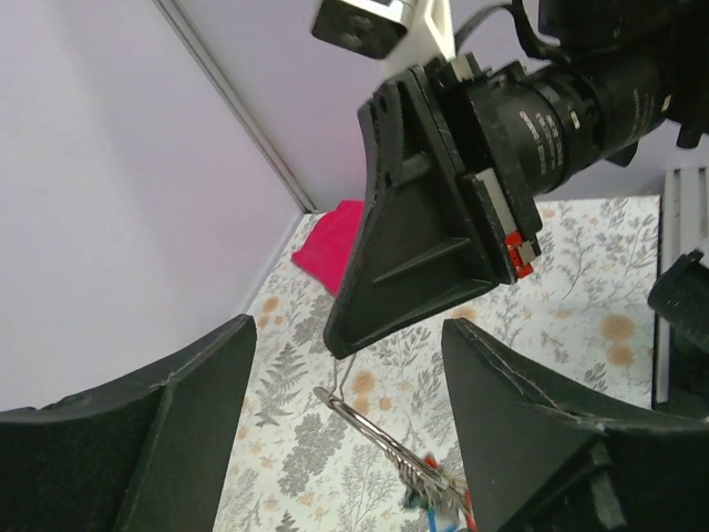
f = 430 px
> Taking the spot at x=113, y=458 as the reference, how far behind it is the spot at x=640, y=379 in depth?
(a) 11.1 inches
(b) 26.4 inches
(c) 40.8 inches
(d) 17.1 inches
d
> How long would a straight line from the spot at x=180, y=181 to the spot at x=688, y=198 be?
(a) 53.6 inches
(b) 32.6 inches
b
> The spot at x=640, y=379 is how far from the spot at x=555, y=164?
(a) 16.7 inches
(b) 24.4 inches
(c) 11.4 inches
a
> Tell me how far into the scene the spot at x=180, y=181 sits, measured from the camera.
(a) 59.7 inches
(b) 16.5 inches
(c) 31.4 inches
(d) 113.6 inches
c
